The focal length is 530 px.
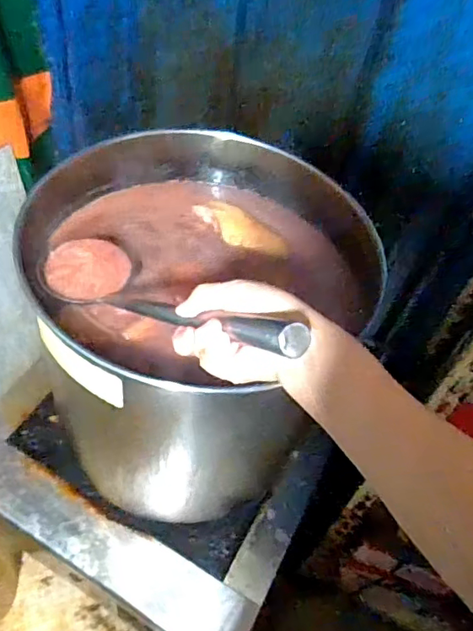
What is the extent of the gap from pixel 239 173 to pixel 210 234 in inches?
5.26

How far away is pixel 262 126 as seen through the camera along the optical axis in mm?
1013

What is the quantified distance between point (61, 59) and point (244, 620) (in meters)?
1.152

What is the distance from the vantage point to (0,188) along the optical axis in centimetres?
108.6

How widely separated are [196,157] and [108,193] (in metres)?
0.171

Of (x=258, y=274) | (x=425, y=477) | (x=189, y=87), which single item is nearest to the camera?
(x=425, y=477)

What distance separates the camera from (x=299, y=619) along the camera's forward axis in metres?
1.288

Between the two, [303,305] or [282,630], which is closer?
[303,305]

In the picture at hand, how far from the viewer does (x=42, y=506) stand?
972 millimetres

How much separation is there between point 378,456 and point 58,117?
1.102 metres

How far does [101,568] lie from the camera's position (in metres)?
0.937

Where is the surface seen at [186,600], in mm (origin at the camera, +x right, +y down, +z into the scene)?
(-91, 510, 954)

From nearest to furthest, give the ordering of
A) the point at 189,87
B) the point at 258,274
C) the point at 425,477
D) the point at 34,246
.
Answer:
the point at 425,477 < the point at 34,246 < the point at 258,274 < the point at 189,87

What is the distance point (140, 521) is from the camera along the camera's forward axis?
3.216ft

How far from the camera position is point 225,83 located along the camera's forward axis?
1.001 metres

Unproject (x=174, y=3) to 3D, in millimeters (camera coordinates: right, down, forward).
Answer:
(-113, -561, 951)

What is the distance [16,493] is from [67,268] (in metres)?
0.507

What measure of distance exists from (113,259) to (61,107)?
63.4 centimetres

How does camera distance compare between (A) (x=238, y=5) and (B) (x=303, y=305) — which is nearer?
(B) (x=303, y=305)

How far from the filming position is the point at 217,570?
975mm

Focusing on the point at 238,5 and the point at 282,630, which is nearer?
the point at 238,5

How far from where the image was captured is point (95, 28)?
3.417 ft

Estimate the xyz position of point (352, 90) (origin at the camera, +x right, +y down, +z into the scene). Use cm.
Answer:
(18.9, -37.1, 89.3)
